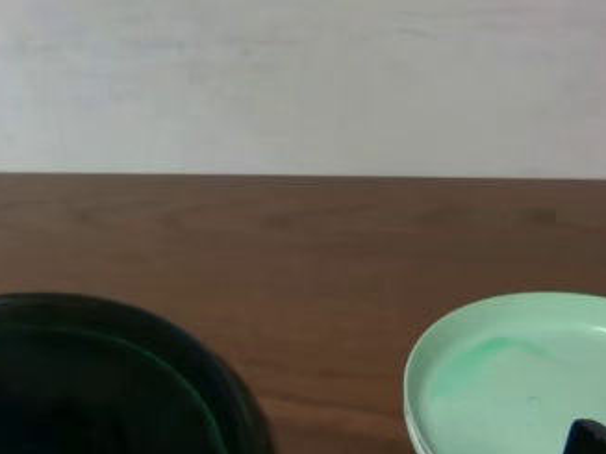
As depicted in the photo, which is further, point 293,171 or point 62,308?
point 293,171

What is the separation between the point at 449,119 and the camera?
0.592 m

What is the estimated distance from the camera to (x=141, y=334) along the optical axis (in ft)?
1.244

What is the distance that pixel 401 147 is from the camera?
61.1 cm

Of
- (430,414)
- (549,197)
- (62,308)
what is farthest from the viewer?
(549,197)

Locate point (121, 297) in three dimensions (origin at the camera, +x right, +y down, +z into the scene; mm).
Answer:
(-137, 53, 443)

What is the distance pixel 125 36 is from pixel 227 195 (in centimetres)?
19.2

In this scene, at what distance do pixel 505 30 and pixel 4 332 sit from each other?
18.87 inches

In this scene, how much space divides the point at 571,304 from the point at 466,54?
0.924 feet

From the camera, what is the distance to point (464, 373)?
0.335 meters

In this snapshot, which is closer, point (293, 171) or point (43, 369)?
point (43, 369)

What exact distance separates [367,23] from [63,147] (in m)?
0.360

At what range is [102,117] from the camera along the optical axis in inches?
25.41

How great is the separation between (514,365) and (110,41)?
0.490 meters

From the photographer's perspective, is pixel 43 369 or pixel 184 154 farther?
pixel 184 154

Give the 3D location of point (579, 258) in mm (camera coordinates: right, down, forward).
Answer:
(205, 24, 466)

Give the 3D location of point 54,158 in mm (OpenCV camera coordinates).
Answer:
(-288, -79, 677)

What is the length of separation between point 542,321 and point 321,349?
13.2cm

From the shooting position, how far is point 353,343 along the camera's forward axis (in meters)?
0.384

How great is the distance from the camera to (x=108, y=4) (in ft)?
1.933

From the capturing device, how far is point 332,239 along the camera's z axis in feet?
1.670

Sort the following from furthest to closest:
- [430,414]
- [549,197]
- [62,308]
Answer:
1. [549,197]
2. [62,308]
3. [430,414]

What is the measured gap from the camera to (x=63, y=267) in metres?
0.487
